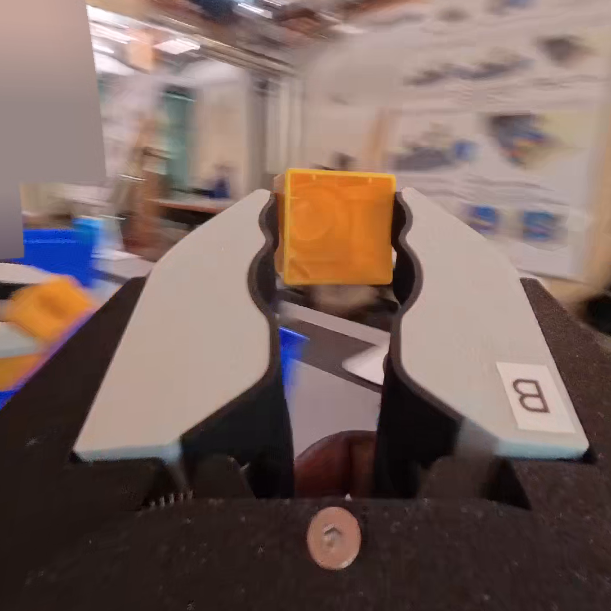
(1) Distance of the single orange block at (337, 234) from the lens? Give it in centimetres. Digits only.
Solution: 12.3
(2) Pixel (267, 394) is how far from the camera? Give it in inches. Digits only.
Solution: 3.0
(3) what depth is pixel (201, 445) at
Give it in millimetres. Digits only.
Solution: 71
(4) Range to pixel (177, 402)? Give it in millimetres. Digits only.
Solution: 74
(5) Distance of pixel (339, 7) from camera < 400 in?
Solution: yes
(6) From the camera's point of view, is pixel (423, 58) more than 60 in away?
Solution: no
